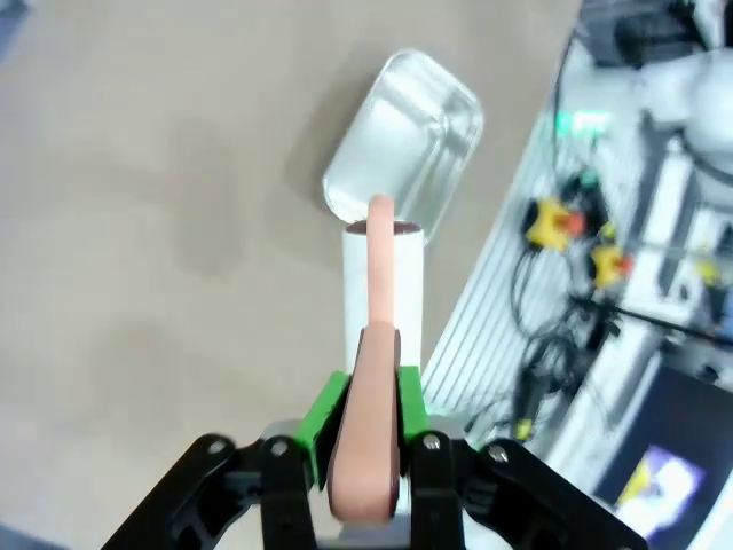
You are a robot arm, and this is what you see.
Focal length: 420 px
the depth at the steel tin at x=401, y=138 in mm? Answer: 436
How far back from the lens is the lint roller handle at x=369, y=448 in mm? Answer: 109
How far is the roll at x=409, y=289 from me, looking through this camera in mm? Answer: 205
I need to know which is nearer the camera, point x=662, y=305 or point x=502, y=339. Answer: point x=502, y=339
Give me the range from the camera to point x=652, y=259. Measure in mm. Answer: 908
Compute the depth of point x=545, y=313 in camera coordinates. Measure in mm. Answer: 801
i need the depth for point x=520, y=350
Measure in mm. Answer: 790
